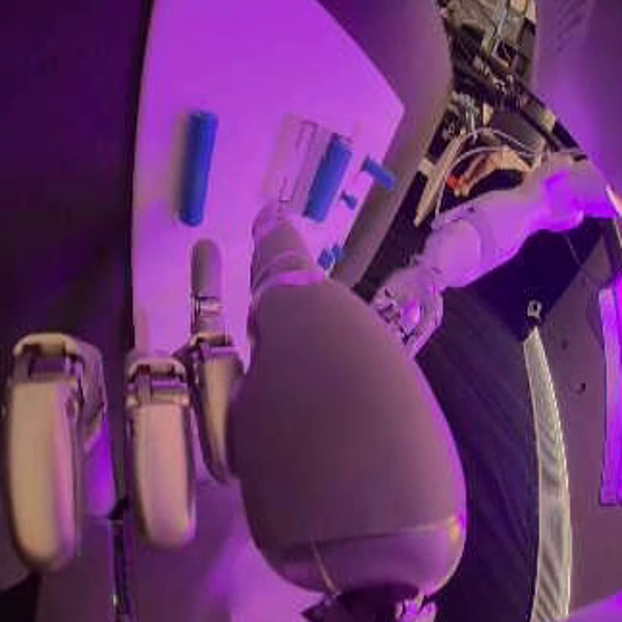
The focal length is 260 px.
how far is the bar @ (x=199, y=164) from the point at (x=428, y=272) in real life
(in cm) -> 41.5 centimeters
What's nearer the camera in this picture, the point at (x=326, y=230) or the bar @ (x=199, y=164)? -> The bar @ (x=199, y=164)
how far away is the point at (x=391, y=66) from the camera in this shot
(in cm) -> 25.6 centimeters
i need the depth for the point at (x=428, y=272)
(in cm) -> 43.8 centimeters
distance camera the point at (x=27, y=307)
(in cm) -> 7.9 centimeters
